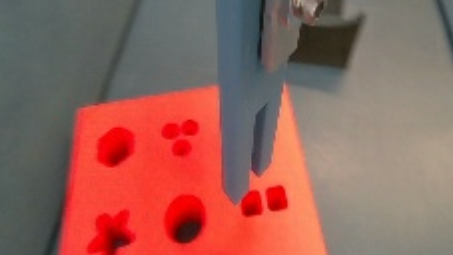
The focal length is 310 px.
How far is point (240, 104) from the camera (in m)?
0.153
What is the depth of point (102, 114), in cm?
33.7
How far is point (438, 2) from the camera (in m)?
0.521
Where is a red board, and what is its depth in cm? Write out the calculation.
Position in the image: (152, 246)
Opposite edges: (64, 219), (316, 219)
Size in pixels = 316 - 64 = 252 px
Real size ≈ 23.1 cm
Depth = focal length * real size / size in pixels = 310 * 23.1 / 252 = 28.4 cm
